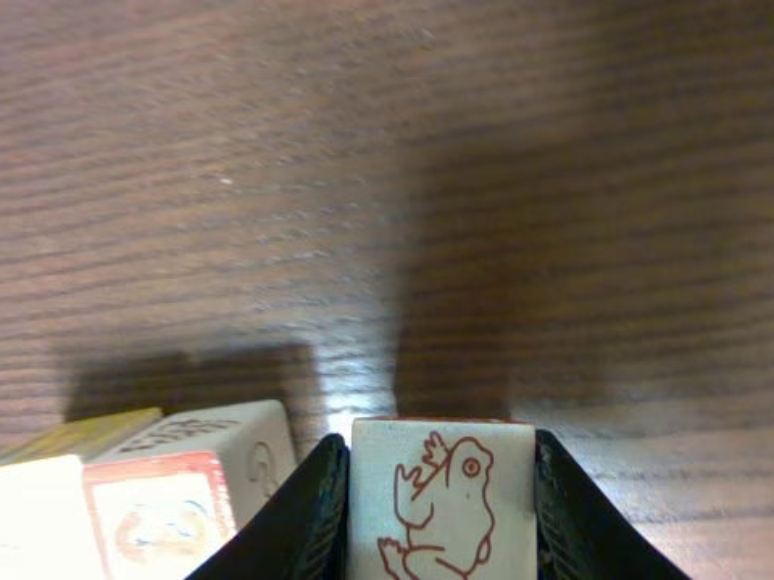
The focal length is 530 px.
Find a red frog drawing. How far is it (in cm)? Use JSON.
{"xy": [444, 514], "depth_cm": 8.2}
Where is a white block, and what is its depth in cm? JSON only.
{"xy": [441, 472], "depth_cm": 8.3}
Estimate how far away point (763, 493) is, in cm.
11.2
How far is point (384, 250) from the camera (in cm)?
11.7
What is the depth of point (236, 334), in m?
0.124
